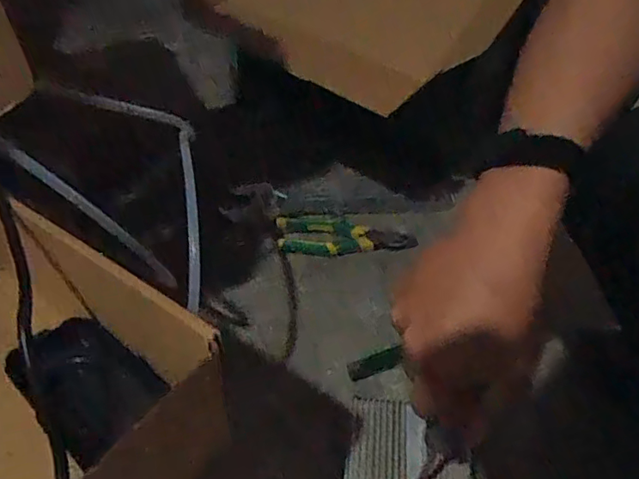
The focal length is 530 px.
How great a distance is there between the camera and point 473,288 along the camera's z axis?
304 mm

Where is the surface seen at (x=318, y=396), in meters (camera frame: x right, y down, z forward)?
(-0.001, 0.173, 0.582)

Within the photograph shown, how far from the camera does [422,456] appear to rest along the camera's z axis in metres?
0.49

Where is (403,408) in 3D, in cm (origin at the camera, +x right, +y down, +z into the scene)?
(8.4, 16.8, 52.4)

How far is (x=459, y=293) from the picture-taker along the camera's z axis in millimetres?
305

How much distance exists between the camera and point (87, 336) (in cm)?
32.5

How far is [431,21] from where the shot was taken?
1.19m

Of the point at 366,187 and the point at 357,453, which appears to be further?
the point at 366,187

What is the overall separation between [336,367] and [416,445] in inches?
5.92

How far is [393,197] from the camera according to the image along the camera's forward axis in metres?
0.82

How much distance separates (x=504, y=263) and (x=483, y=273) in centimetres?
1.4

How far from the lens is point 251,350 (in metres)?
0.64

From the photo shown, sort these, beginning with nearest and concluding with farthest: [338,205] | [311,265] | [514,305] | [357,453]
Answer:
[514,305], [357,453], [311,265], [338,205]

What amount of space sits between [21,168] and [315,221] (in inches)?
17.59

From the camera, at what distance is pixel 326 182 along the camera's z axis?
83.6cm

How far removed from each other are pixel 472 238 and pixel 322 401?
326 millimetres

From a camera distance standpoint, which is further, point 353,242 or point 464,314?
point 353,242

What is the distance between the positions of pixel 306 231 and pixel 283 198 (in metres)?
0.08

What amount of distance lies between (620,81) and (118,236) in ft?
1.28

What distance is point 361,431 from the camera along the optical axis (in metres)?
0.52

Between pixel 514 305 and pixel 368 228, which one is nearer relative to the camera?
pixel 514 305

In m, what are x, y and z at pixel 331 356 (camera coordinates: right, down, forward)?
(0.016, 0.141, 0.634)

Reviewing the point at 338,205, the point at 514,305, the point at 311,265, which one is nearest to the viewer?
the point at 514,305
